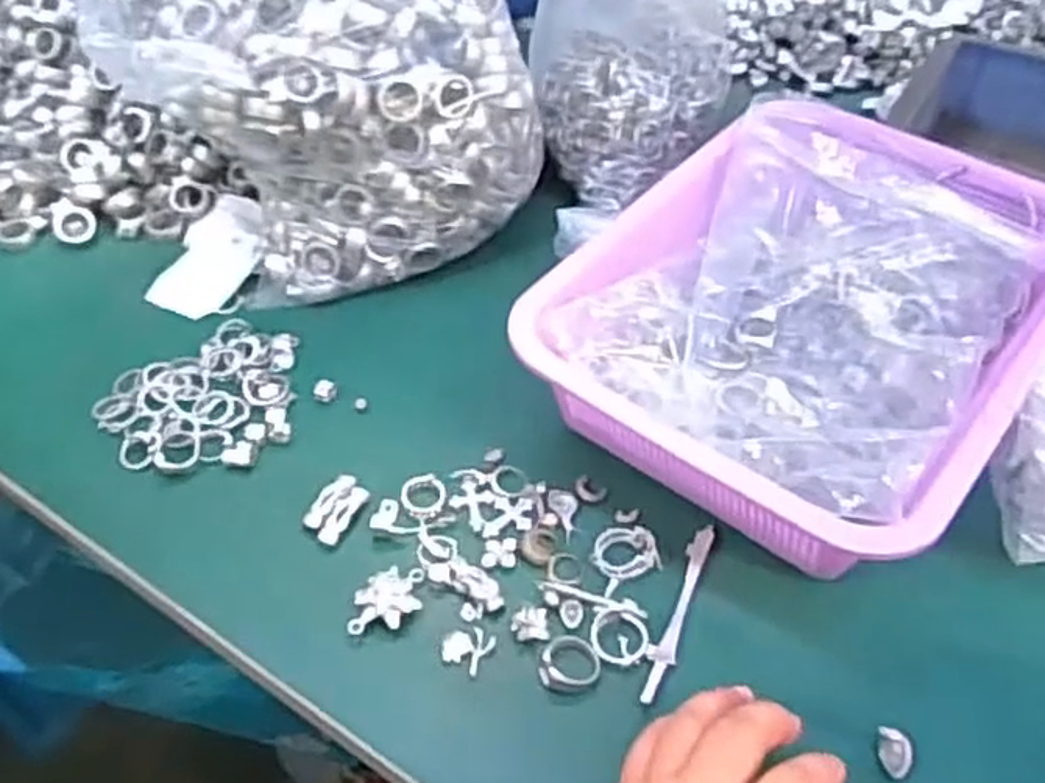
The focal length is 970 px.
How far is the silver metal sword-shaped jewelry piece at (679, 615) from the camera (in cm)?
45.9
